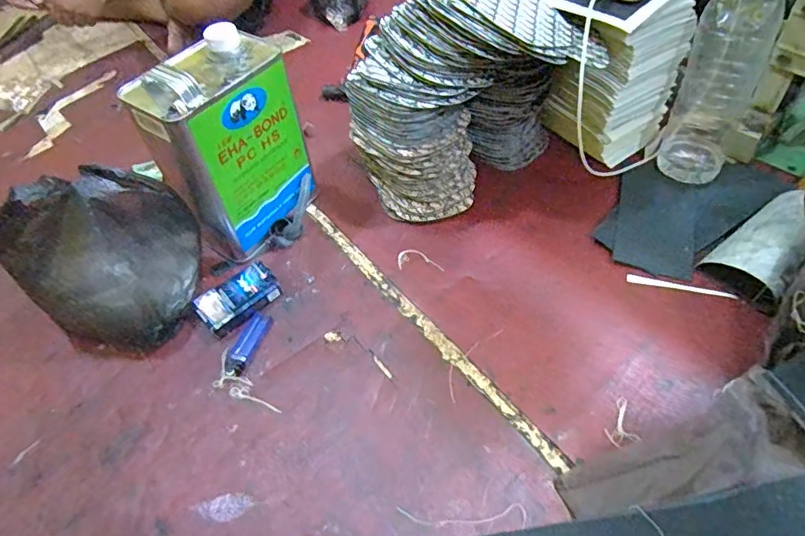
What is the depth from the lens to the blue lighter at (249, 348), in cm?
60.8
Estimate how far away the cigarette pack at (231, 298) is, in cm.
64.7
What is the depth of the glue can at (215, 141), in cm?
66.1
